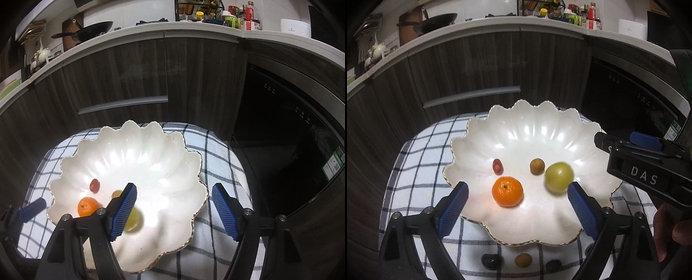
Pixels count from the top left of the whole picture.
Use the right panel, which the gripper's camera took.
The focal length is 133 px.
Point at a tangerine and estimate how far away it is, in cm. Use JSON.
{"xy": [508, 191], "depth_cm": 17.6}
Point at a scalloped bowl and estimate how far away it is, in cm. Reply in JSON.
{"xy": [520, 121], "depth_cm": 29.6}
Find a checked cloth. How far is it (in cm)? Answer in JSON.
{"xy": [418, 150], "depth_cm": 27.7}
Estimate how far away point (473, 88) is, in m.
0.630
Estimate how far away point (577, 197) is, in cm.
8.9
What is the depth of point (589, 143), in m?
0.237
